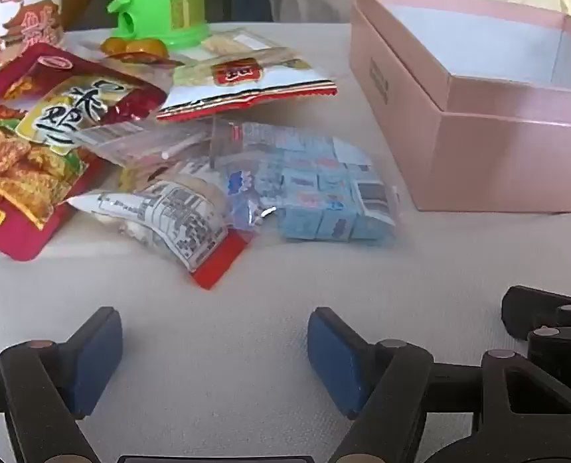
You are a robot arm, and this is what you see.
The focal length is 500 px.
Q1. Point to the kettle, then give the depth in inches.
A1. No kettle in view, so I can't say.

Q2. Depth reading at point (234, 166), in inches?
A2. The camera is separated from point (234, 166) by 8.3 inches.

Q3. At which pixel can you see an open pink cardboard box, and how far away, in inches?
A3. (544, 164), 8.6 inches

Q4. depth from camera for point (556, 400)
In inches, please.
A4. Point (556, 400) appears at a camera distance of 3.1 inches.

